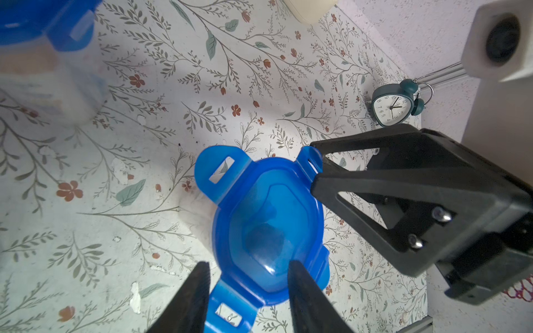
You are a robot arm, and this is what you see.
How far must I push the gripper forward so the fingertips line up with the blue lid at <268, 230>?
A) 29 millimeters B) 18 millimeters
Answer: A)
